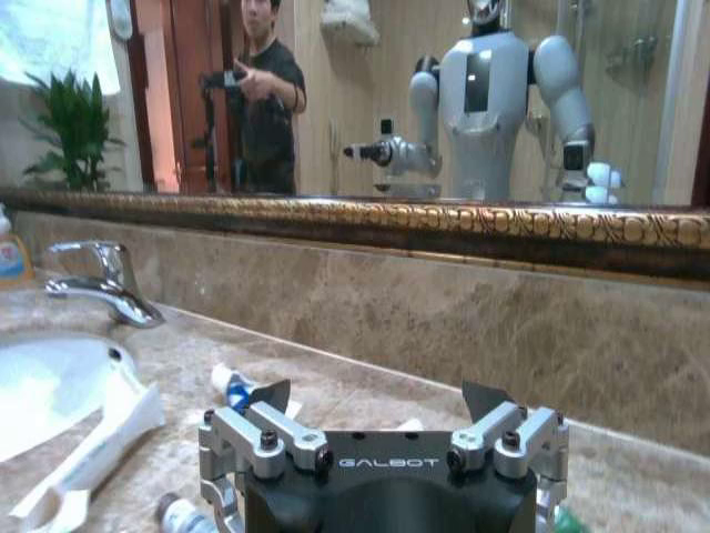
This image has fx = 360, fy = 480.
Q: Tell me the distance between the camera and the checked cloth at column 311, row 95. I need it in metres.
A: This photo doesn't show any checked cloth.
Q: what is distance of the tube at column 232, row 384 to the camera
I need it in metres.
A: Approximately 0.447 meters.
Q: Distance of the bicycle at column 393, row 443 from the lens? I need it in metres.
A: There isn't a bicycle in this view.
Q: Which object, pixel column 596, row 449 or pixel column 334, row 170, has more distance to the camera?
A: Pixel column 334, row 170 is more distant.
